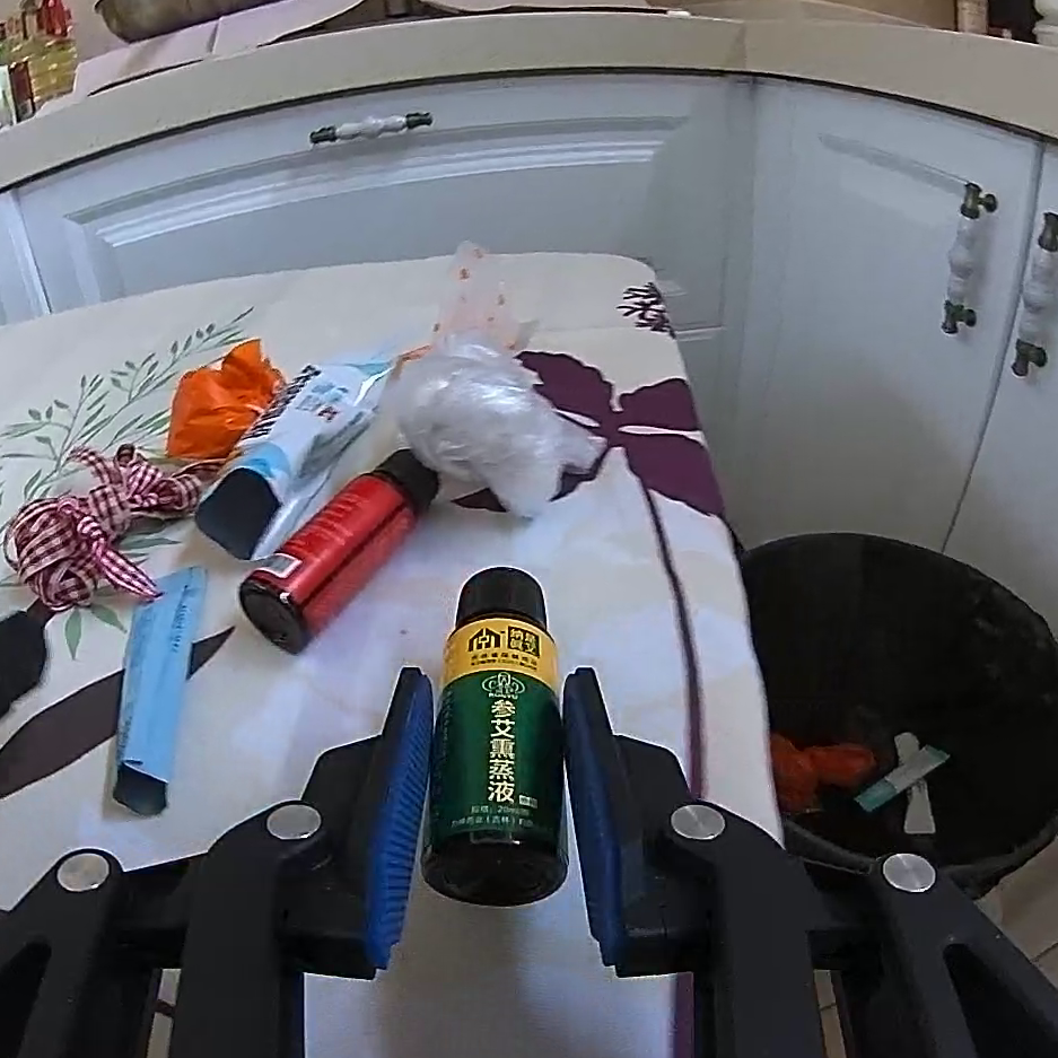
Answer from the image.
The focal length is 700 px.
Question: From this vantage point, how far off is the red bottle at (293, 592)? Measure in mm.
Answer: It's roughly 162 mm from the lens.

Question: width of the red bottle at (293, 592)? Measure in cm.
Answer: 2.1 cm or so.

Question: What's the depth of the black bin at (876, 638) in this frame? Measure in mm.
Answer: About 462 mm from the camera.

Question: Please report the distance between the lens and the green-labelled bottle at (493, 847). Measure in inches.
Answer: It's about 3.8 in away.

